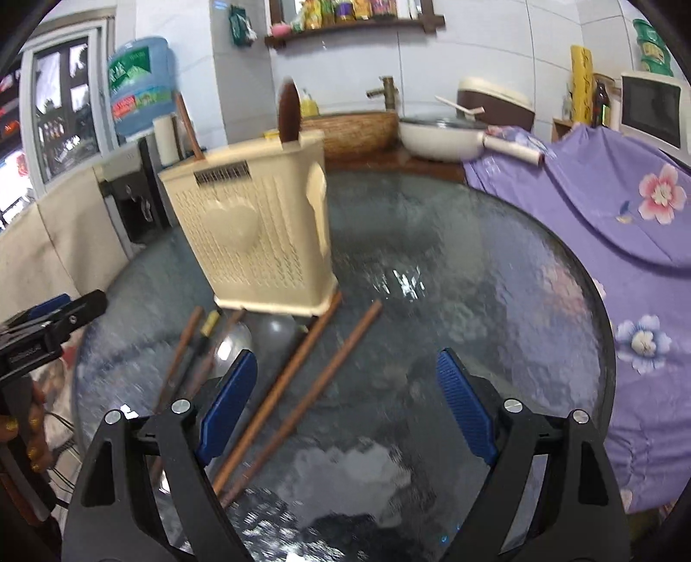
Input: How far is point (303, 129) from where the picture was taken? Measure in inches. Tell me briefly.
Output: 28.2 in or so.
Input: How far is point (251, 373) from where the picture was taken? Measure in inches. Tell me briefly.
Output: 4.1 in or so.
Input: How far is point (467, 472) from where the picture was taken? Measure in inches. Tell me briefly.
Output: 4.9 in or so.
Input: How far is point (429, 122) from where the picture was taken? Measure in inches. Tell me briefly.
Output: 24.7 in or so.
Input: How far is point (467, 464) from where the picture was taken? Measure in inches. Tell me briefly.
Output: 5.1 in or so.
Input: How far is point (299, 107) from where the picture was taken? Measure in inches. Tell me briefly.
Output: 5.6 in or so.
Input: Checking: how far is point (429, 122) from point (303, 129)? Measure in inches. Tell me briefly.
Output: Approximately 14.8 in.
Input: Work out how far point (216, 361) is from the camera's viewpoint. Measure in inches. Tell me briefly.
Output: About 8.2 in.
